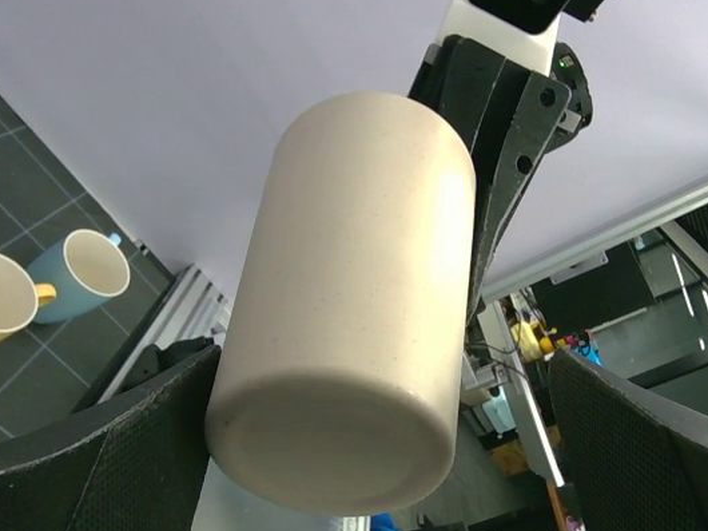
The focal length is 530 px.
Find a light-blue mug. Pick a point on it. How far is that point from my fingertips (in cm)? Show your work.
Where the fingertips would meet: at (386, 349), depth ≈ 14.9 cm
Light-blue mug: at (86, 268), depth ≈ 57.6 cm
Ahead = object depth - fingertip depth = 57.6 - 14.9 = 42.7 cm
Right of the fingertips ≈ -34.2 cm
Down from the fingertips ≈ -3.7 cm
Total distance = sqrt(ahead^2 + right^2 + down^2) = sqrt(42.7^2 + (-34.2)^2 + (-3.7)^2) = 54.8 cm
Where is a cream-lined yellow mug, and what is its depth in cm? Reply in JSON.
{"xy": [6, 298], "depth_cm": 47.0}
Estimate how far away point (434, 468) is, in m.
0.125
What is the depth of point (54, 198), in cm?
69.9
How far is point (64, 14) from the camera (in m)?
0.688
